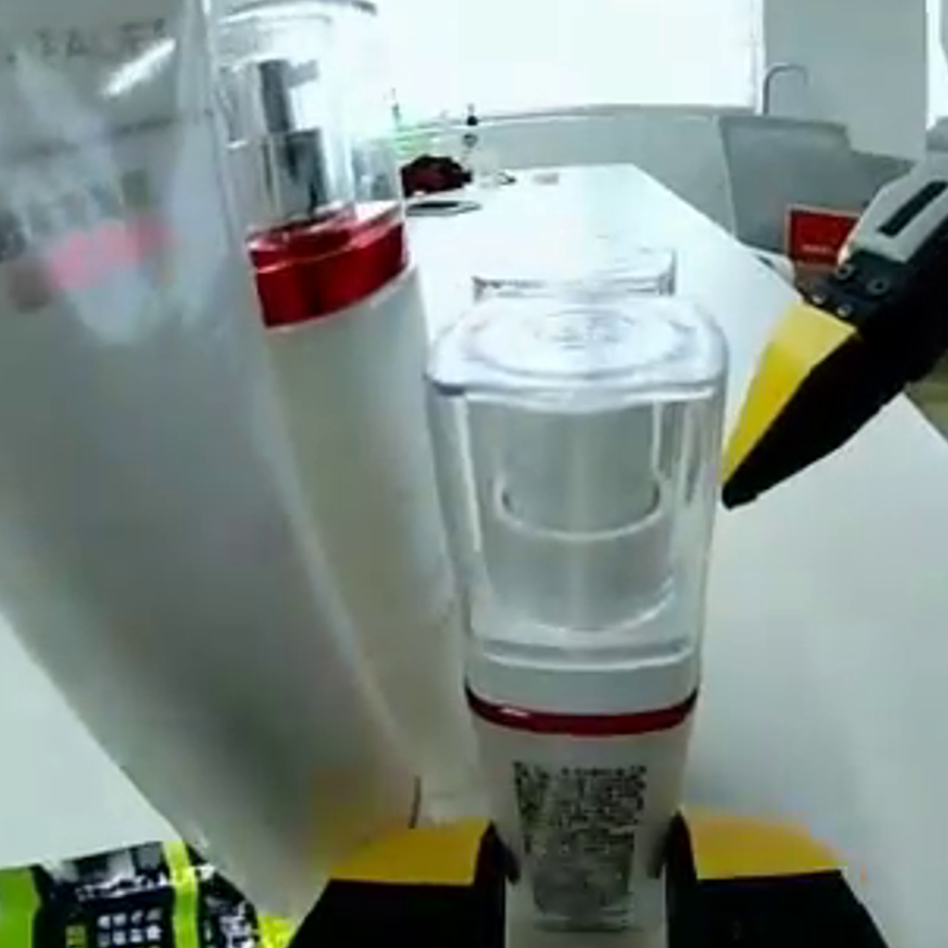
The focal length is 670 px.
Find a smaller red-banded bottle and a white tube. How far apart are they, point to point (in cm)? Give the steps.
Smaller red-banded bottle: pixel (576, 403), depth ≈ 5.5 cm
White tube: pixel (45, 296), depth ≈ 3.8 cm
Offset in the image plane ≈ 4.3 cm
Depth offset = 5.5 - 3.8 = 1.7 cm
Total distance = √(offset in the image plane² + depth offset²) = √(4.3² + 1.7²) = 4.6 cm
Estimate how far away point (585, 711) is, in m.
0.07
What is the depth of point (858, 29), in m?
1.79
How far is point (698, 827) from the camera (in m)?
0.09
